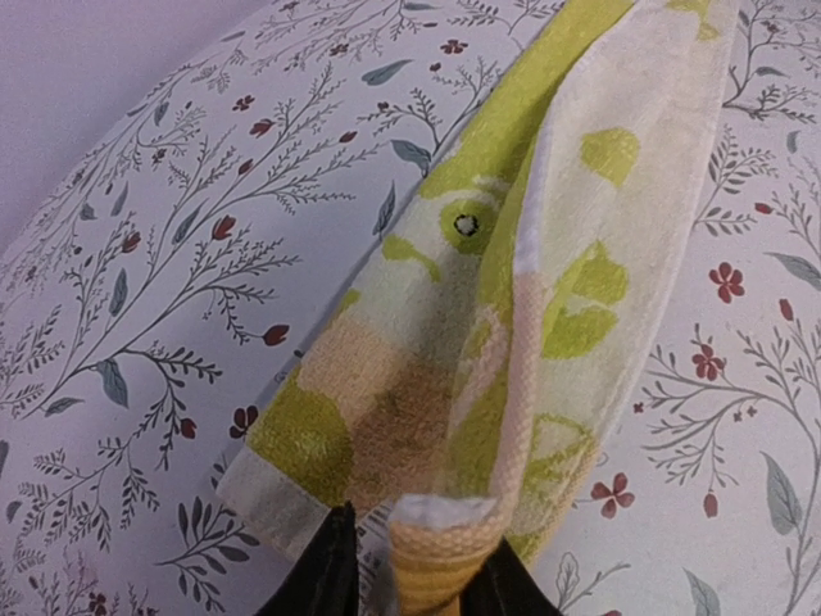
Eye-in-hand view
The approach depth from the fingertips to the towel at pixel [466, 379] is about 4.8 cm.
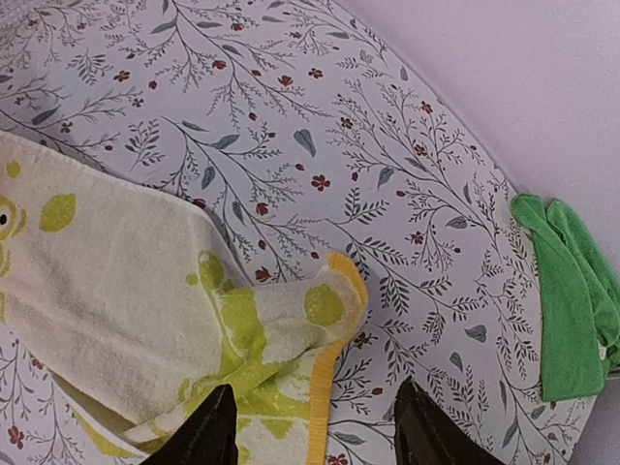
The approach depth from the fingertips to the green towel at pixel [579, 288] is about 20.0 cm.
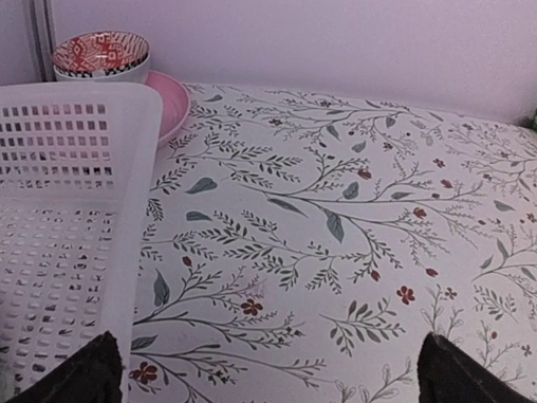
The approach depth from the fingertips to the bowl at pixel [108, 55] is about 38.9 cm.
